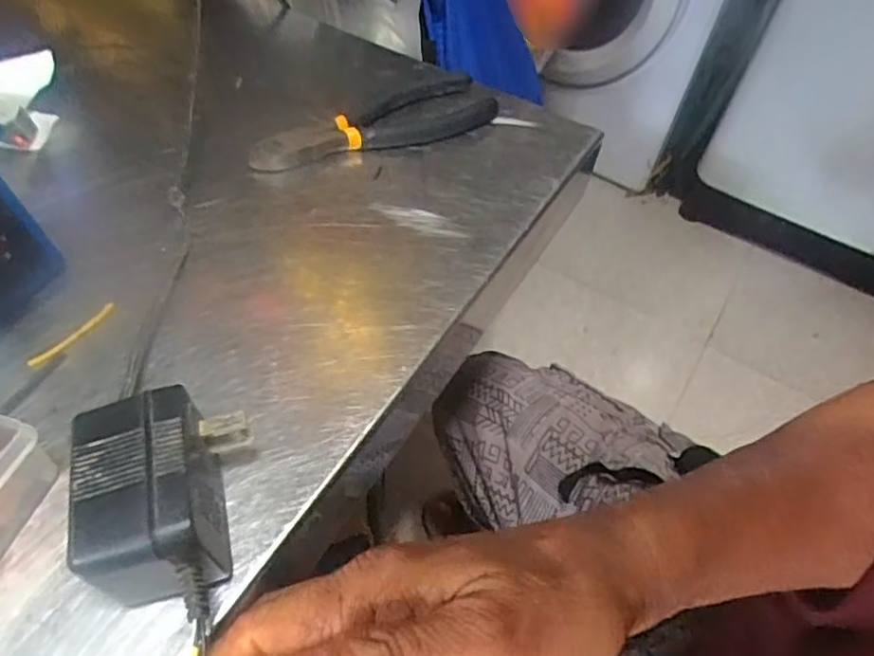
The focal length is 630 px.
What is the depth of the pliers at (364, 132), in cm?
37.9
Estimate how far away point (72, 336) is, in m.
0.277
